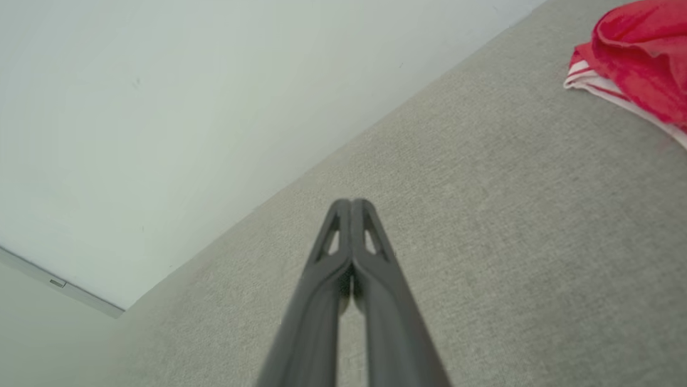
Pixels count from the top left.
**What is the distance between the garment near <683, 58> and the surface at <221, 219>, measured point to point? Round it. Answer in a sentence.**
It comes to 0.78 meters.

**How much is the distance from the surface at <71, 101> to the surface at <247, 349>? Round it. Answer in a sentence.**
The distance is about 0.63 meters.

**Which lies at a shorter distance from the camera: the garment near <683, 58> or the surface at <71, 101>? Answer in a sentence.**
The garment near <683, 58> is closer to the camera.

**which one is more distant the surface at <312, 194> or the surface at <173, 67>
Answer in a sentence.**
The surface at <173, 67> is farther.

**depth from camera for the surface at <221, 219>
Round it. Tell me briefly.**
0.79 meters or so.

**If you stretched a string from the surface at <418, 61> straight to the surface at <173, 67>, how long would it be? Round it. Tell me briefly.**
Around 0.42 meters, point to point.

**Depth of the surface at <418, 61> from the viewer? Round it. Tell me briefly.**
0.58 meters.

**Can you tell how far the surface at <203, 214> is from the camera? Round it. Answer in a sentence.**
The camera is 0.78 meters from the surface at <203, 214>.

